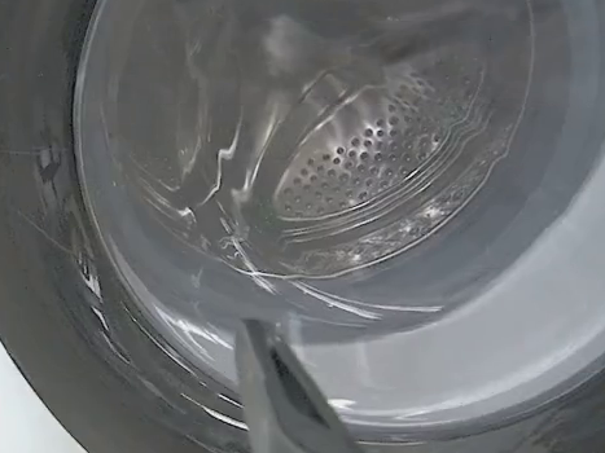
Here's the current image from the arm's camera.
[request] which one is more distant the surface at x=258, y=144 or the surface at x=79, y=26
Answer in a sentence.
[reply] The surface at x=258, y=144 sits farther back.
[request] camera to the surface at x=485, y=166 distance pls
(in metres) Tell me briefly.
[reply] Approximately 0.459 metres.
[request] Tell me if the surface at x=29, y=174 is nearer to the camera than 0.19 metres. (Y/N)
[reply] N
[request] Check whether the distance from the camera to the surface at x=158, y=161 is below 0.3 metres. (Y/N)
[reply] N
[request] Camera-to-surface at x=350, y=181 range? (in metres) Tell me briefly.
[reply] Looks like 0.462 metres.
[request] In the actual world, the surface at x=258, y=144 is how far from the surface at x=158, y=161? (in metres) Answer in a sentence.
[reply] The distance is about 0.069 metres.
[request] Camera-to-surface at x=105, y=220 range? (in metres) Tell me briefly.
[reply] Somewhere near 0.424 metres.
